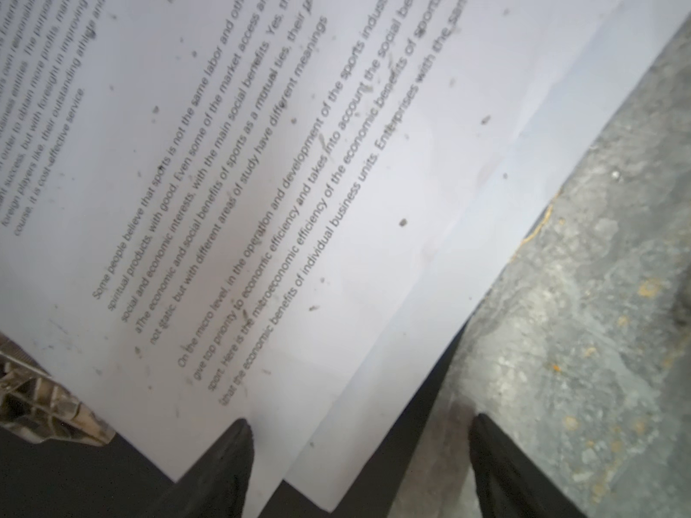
Is pixel 631,416 more distant from the camera than 1 inch?
A: No
B: Yes
B: Yes
Measure how far pixel 505,487 and pixel 301,228 are from each other.
A: 6.3 inches
B: 3.4 inches
B: 3.4 inches
Depth to pixel 409,266, please.
A: 2.0 inches
B: 3.5 inches
B: 3.5 inches
